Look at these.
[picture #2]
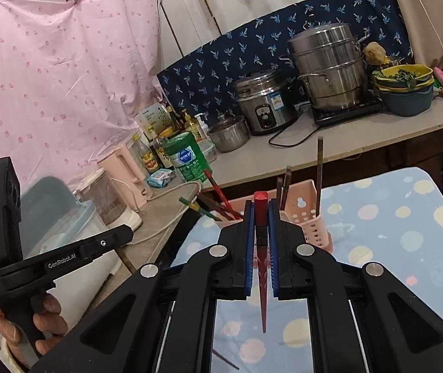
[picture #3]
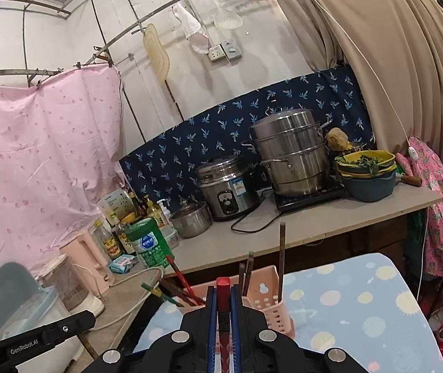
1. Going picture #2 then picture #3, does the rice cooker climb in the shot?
no
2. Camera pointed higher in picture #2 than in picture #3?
no
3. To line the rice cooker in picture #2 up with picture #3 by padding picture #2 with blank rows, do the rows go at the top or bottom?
top
